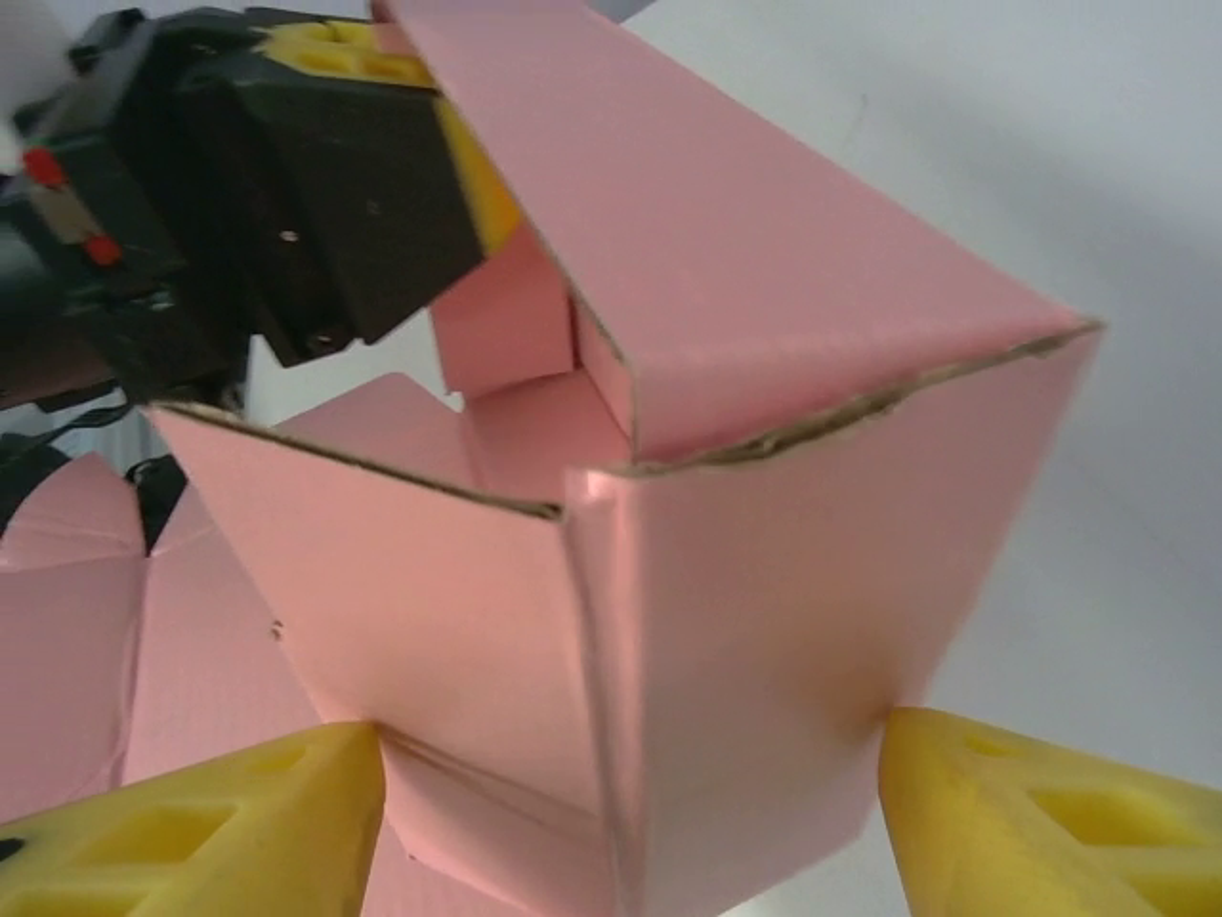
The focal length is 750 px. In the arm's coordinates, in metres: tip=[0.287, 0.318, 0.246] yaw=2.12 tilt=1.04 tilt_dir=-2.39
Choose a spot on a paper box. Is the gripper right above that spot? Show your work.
Paper box: at (631, 600)
Where the gripper would land: (622, 741)
Offset right in the picture ≈ 0.015 m
Offset up in the picture ≈ 0.003 m
Picture right, in the arm's axes = (cos(yaw), sin(yaw)) = (cos(2.12), sin(2.12)) = (-0.522, 0.853)
Picture up, in the arm's axes = (-sin(yaw), cos(yaw)) = (-0.853, -0.522)
Move = offset right × picture right + offset up × picture up = 0.015 × (-0.522, 0.853) + 0.003 × (-0.853, -0.522) = (-0.010, 0.011) m
New position = tip + move = (0.287, 0.318) + (-0.010, 0.011) = (0.277, 0.329) m
Length of the move = √((-0.010)² + 0.011²) = 0.015 m
Lined up (within 0.02 m)? 0.015 < 0.02, so yes
